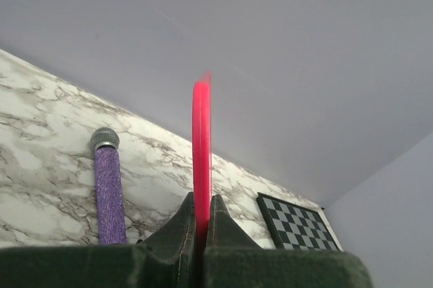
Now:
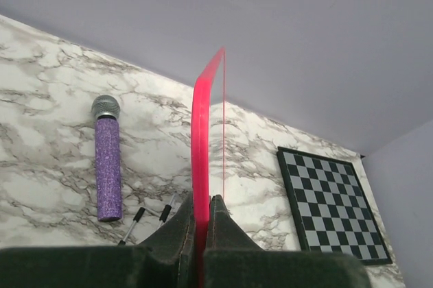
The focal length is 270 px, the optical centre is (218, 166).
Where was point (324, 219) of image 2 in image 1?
hidden
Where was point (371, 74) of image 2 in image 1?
[329, 131]
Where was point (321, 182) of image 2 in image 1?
[298, 226]
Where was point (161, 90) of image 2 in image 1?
[151, 133]
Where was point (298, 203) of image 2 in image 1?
[284, 243]
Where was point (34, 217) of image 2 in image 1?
[28, 243]
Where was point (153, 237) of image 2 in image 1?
on the gripper
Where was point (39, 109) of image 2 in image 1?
[36, 135]
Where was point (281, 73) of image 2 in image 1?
[258, 126]
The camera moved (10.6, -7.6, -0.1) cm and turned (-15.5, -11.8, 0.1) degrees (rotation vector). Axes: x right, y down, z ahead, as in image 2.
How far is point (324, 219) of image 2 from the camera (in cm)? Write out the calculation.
In image 1: hidden, so can't triangulate
Depth ≈ 66.8 cm
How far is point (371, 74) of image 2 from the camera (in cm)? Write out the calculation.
In image 1: (329, 131)
Lens distortion: small
Without the rotation = (329, 131) rotated by (15.5, 11.8, -0.1) degrees = (414, 42)
Parallax in x = 414 - 371 = 43 px
Pixels from centre = 414 - 218 = 196 px
Depth = (focal length · move right - pixels from centre · move ahead) / parallax = (270 · 10.6 - 196 · (-0.1)) / 43 = (2862 - (-19.6)) / 43 = 2881.6 / 43 = 67.0 cm
